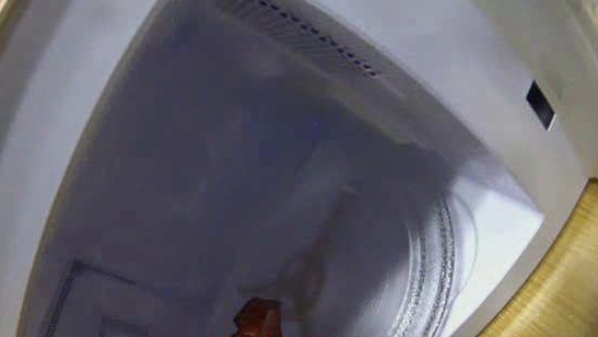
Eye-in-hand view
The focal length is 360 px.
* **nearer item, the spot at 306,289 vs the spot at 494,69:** spot at 494,69
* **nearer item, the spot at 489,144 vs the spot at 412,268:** spot at 489,144
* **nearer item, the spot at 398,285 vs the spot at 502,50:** spot at 502,50
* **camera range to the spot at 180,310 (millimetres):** 319
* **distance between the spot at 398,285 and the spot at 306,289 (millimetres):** 86
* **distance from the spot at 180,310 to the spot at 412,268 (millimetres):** 247
